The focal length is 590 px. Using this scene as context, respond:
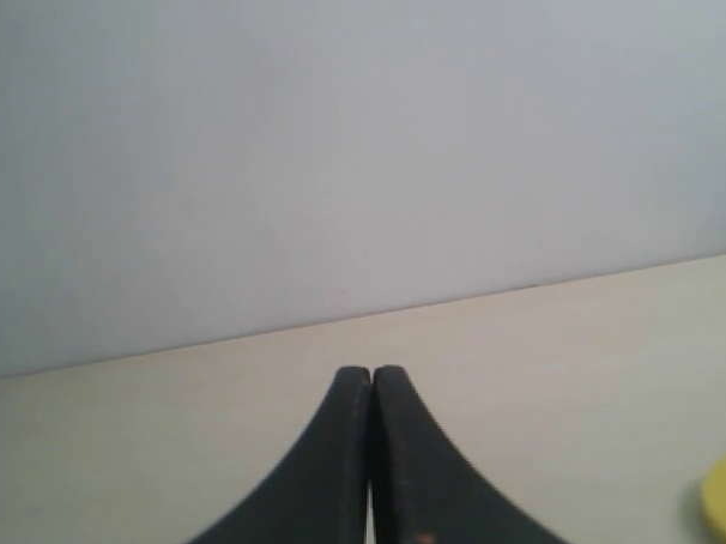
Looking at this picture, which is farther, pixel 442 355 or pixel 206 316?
pixel 206 316

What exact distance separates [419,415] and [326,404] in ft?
0.05

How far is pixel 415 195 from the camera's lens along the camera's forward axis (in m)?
0.77

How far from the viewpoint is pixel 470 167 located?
0.74 m

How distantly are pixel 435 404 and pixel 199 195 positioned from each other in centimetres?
40.2

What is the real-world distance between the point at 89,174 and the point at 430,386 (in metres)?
0.51

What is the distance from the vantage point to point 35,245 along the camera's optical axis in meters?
0.83

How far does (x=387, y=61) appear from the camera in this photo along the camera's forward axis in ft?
2.21

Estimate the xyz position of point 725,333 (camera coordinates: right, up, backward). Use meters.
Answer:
(0.411, -0.070, -0.676)

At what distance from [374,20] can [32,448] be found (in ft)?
2.29

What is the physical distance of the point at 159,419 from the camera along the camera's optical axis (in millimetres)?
788

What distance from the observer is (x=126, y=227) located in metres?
0.81

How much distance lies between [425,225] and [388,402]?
0.70m

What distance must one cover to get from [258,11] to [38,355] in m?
0.64

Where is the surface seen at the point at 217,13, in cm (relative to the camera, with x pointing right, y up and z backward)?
(-16.2, 28.8, -65.1)

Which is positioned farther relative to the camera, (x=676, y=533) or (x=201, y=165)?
(x=201, y=165)

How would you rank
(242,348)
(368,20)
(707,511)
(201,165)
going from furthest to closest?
(242,348) > (201,165) > (368,20) > (707,511)

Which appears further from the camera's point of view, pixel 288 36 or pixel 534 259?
pixel 534 259

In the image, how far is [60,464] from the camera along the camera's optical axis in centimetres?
76.1

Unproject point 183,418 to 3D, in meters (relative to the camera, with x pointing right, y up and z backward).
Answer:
(-0.231, -0.189, -0.779)

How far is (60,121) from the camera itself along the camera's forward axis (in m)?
0.73

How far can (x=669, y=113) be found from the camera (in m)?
0.70

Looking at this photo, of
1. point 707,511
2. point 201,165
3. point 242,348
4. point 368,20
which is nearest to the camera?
point 707,511
